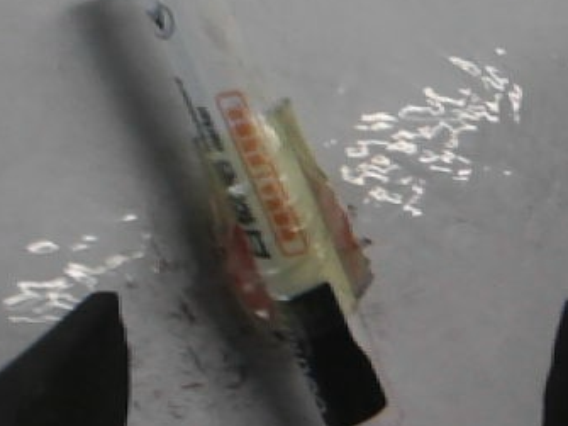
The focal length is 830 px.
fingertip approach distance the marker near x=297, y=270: 30 mm.
